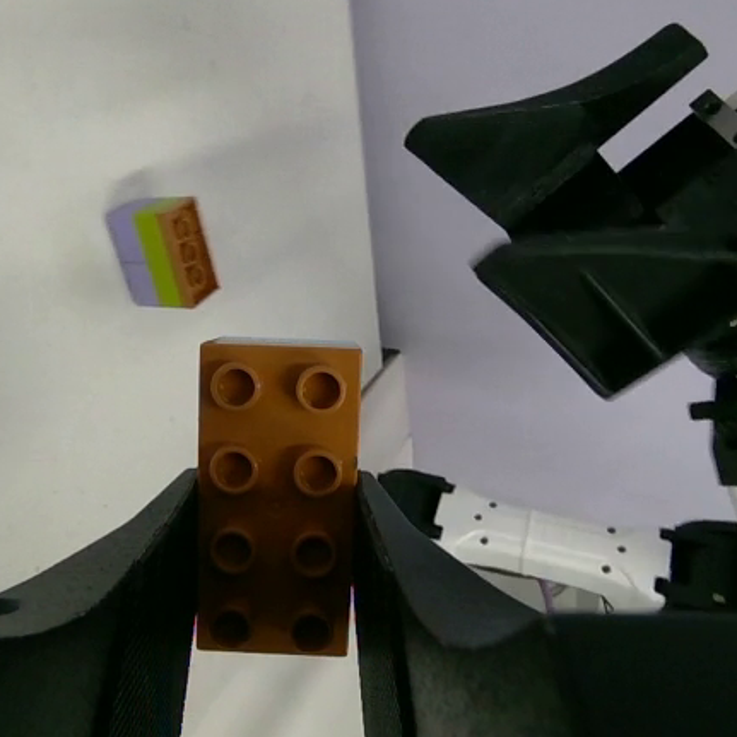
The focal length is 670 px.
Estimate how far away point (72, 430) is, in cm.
42.0
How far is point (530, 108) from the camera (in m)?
0.26
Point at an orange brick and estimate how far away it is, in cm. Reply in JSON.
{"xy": [277, 399], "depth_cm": 12.6}
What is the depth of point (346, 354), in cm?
12.6
